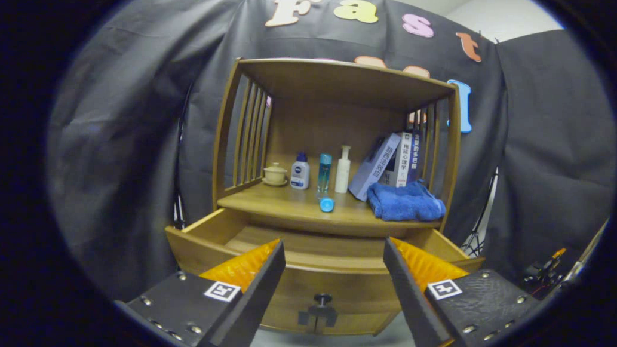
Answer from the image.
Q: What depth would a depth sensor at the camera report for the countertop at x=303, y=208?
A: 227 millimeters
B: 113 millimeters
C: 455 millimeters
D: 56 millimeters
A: C: 455 millimeters
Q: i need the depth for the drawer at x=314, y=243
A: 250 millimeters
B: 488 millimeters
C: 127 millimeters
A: B: 488 millimeters
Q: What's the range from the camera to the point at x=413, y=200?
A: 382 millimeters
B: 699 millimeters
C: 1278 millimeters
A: A: 382 millimeters
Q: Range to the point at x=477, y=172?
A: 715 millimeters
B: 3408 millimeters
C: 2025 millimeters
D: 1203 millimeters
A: A: 715 millimeters
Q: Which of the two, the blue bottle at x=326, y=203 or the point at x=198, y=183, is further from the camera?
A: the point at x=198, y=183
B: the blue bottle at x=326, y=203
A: A: the point at x=198, y=183
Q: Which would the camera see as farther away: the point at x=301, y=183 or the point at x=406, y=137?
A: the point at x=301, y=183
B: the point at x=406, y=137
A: A: the point at x=301, y=183
